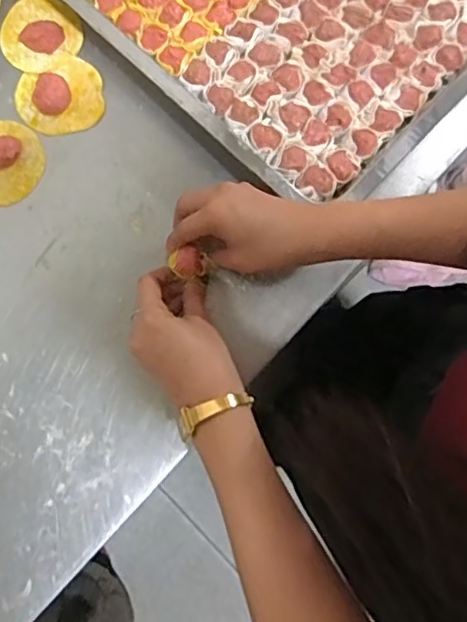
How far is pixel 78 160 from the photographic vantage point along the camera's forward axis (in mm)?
510

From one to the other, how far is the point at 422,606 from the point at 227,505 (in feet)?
0.590

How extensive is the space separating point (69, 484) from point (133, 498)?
0.052 m

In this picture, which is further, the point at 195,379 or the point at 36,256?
the point at 36,256

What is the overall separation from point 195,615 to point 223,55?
102.5 cm

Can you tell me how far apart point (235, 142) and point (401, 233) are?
157mm

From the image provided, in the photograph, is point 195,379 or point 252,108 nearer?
point 195,379

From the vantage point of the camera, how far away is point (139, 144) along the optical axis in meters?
0.522

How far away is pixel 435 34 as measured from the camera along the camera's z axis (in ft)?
1.676

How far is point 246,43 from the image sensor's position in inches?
19.76

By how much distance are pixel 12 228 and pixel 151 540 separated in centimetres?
82.8

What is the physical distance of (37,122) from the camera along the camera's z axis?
51.0 centimetres

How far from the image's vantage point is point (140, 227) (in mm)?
511

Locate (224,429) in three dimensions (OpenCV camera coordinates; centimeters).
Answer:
(-0.8, 7.6, 41.5)

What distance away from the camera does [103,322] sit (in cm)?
49.9

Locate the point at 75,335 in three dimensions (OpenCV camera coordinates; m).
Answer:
(-0.136, 0.019, 0.495)

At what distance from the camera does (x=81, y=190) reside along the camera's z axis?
50.9cm

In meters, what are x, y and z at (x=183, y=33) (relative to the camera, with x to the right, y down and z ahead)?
(-0.045, -0.256, 0.500)

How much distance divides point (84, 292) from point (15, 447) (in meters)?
0.137

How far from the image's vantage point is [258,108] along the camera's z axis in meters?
0.493
